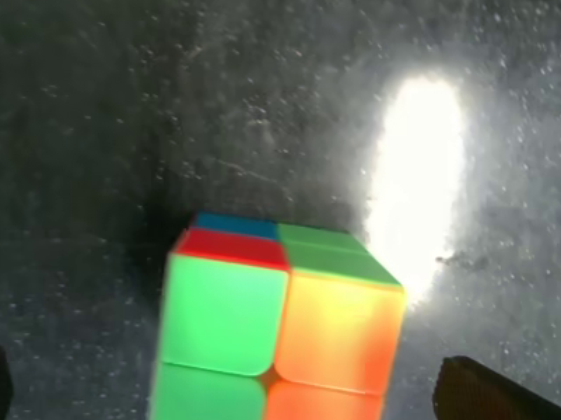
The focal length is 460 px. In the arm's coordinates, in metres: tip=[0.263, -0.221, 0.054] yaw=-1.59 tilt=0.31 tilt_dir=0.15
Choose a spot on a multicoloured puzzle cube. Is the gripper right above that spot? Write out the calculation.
Multicoloured puzzle cube: pixel (273, 340)
Where the gripper would land: (230, 354)
Gap right in the picture ≈ 0.010 m
Gap up in the picture ≈ 0.003 m
Picture right, in the arm's axes = (cos(yaw), sin(yaw)) = (cos(-1.59), sin(-1.59)) = (-0.019, -1.000)
Picture up, in the arm's axes = (-sin(yaw), cos(yaw)) = (1.000, -0.019)
Move = gap right × picture right + gap up × picture up = 0.010 × (-0.019, -1.000) + 0.003 × (1.000, -0.019) = (0.003, -0.010) m
Target = tip + move = (0.263, -0.221) + (0.003, -0.010) = (0.266, -0.231) m
Length of the move = √(0.003² + (-0.010)²) = 0.010 m
Lined up (within 0.02 m)? 0.010 < 0.02, so yes
